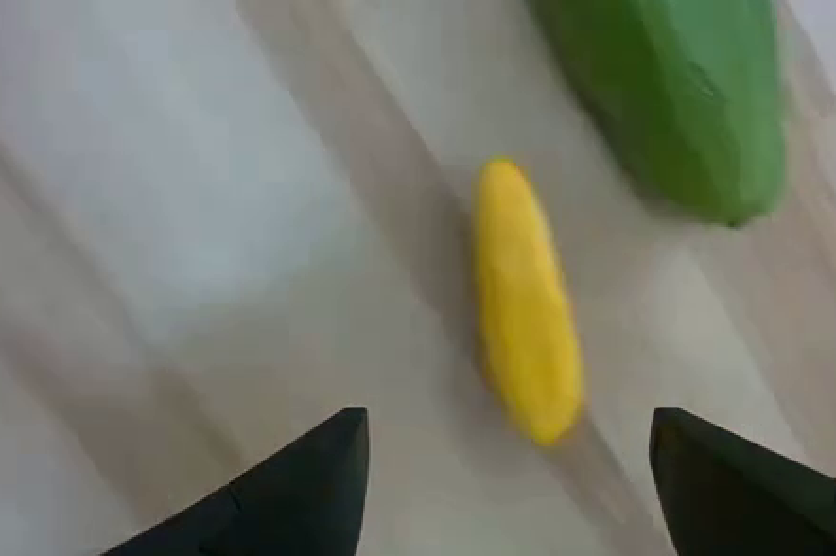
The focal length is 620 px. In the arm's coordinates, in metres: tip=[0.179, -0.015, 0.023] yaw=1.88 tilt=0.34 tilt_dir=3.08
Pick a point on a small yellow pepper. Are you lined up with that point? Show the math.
Small yellow pepper: at (526, 301)
Going straight down, the gripper lands at: (490, 407)
Error right in the image ≈ 0.006 m
Error up in the image ≈ 0.025 m
Image right, in the arm's axes = (cos(yaw), sin(yaw)) = (cos(1.88), sin(1.88)) = (-0.304, 0.953)
Image up, in the arm's axes = (-sin(yaw), cos(yaw)) = (-0.953, -0.304)
Move = error right × image right + error up × image up = 0.006 × (-0.304, 0.953) + 0.025 × (-0.953, -0.304) = (-0.026, -0.002) m
Target = tip + move = (0.179, -0.015) + (-0.026, -0.002) = (0.153, -0.017) m
Length of the move = √((-0.026)² + (-0.002)²) = 0.026 m
Lined up (within 0.02 m)? 0.026 ≥ 0.02, so no
